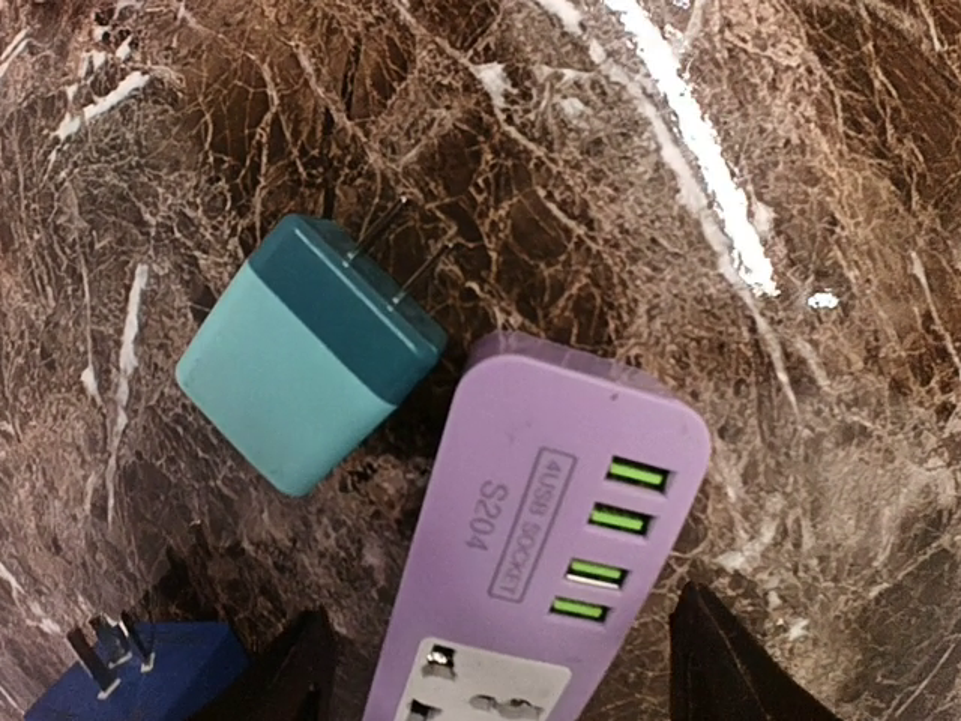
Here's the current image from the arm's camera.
Prompt: With the gripper at the image centre, which of its sides is less likely to bump the teal adapter, left or right?
Response: right

Prompt: If the picture were gradually cropped from its left side, which of the teal adapter or the purple power strip would survive longer?
Response: the purple power strip

